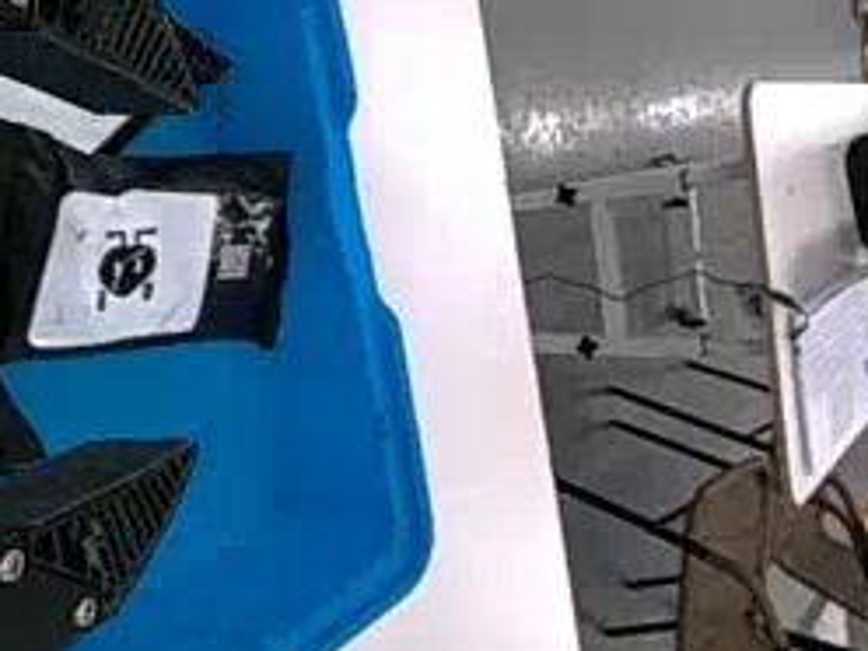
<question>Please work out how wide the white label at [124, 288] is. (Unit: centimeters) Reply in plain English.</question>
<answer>To grasp the white label at [124, 288], the gripper must open about 6.1 centimeters.</answer>
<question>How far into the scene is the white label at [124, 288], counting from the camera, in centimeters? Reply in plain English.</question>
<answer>Looking through the camera, the white label at [124, 288] is about 27.0 centimeters away.</answer>
